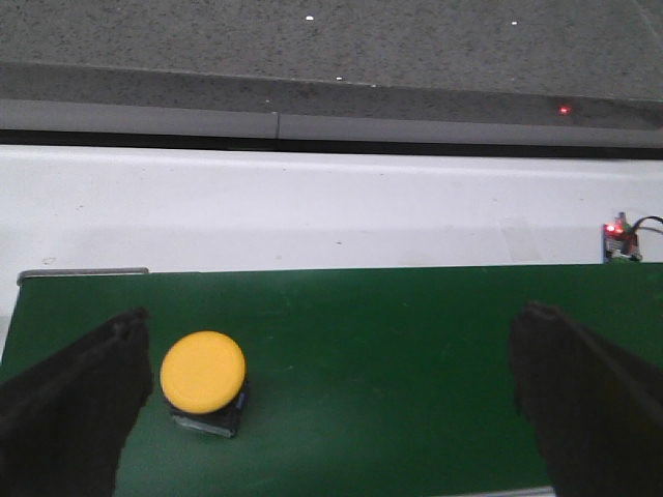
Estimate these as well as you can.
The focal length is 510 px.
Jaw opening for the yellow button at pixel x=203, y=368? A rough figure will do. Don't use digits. four centimetres
